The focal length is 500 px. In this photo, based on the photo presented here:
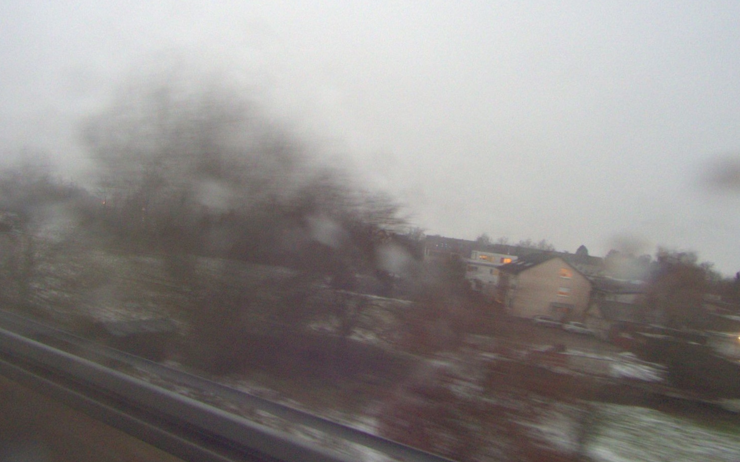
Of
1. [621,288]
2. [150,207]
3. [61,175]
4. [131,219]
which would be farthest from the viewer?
[621,288]

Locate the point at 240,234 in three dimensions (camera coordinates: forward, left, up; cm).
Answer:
(980, 260, -7)

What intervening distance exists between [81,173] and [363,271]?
19.7 feet

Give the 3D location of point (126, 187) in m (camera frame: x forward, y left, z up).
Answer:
(10.26, 5.16, 0.89)

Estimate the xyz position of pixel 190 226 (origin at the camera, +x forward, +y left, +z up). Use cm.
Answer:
(1018, 376, 9)

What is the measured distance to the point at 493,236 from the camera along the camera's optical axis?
13.2m

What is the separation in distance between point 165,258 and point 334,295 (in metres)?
4.15

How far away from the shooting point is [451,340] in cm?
1212

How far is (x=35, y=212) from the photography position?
21859 mm

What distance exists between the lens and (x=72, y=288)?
9614 millimetres

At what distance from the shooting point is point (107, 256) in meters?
9.10

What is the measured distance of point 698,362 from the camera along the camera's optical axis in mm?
39807

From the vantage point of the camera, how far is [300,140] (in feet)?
31.6

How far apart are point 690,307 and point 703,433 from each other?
9.76 metres

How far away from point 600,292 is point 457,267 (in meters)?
16.1

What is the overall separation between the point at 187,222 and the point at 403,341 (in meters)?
5.74

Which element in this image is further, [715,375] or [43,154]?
[715,375]

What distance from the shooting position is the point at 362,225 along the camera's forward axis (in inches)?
467

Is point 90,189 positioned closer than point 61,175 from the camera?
Yes

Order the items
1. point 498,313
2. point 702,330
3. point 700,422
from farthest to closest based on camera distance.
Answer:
point 702,330, point 700,422, point 498,313

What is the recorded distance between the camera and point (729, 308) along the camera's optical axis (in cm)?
4058

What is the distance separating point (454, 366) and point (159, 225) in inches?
314

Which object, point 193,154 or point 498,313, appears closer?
point 193,154
